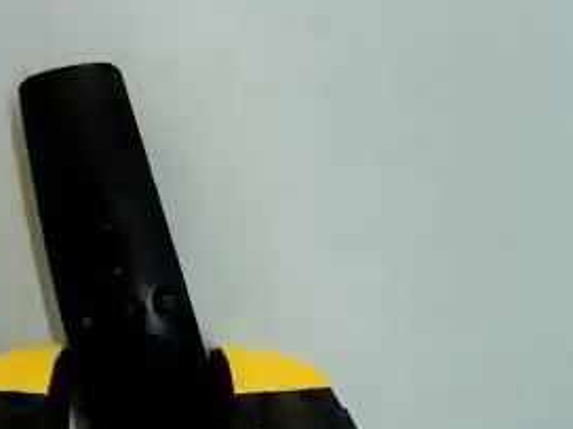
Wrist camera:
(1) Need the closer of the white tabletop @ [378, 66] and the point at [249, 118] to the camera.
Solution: point at [249, 118]
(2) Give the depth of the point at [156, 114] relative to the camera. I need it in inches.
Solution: 6.1
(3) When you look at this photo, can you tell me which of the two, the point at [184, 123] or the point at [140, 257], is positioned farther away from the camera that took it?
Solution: point at [184, 123]
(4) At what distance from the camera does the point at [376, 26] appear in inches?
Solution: 8.0
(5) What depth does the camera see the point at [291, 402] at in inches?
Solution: 3.5
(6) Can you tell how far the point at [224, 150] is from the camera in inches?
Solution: 6.2
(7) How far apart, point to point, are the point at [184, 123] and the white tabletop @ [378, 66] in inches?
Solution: 3.8
